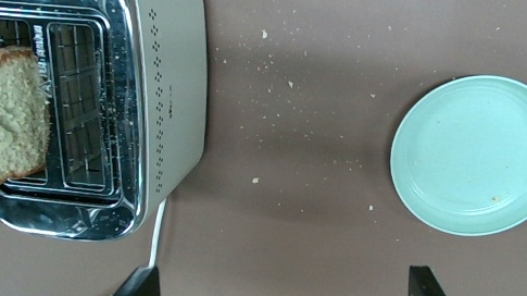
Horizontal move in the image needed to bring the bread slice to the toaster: right.
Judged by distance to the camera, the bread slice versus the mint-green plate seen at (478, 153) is closer.
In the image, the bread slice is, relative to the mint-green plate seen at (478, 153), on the left.
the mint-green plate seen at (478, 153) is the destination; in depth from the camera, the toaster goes farther
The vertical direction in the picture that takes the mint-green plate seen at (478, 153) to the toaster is up.
